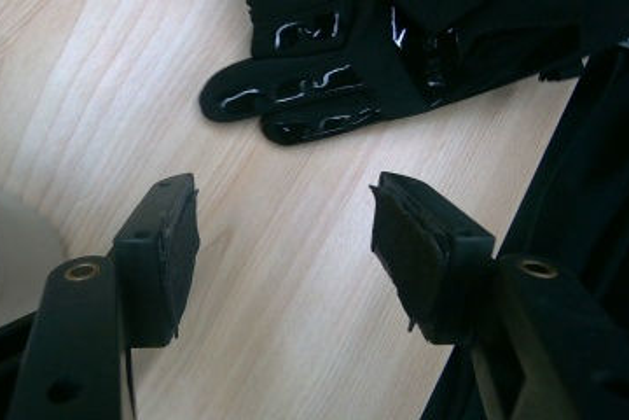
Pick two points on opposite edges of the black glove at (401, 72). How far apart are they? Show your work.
True size: about 17.0 cm
Edges: (219, 72), (579, 72)
Size in pixels = 579 - 219 = 360 px
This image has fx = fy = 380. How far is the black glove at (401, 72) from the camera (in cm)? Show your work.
Depth = focal length * true size / size in pixels = 380 * 17.0 / 360 = 17.9 cm
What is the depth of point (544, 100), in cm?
21.1
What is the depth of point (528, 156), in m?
0.21
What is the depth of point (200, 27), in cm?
19.3
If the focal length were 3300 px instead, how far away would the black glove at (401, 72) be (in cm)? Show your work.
Depth = focal length * true size / size in pixels = 3300 * 17.0 / 360 = 155.8 cm
